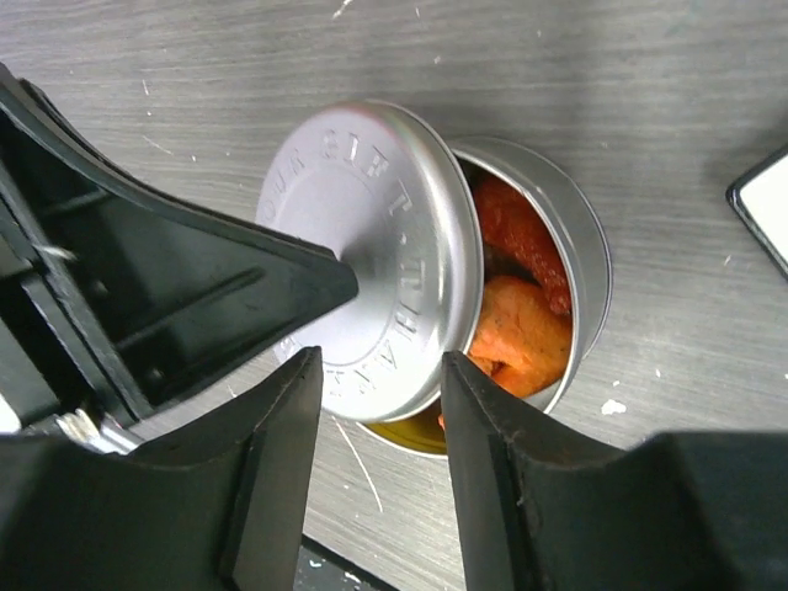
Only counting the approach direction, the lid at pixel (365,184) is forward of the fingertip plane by 64 mm.
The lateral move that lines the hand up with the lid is 6 mm to the left.
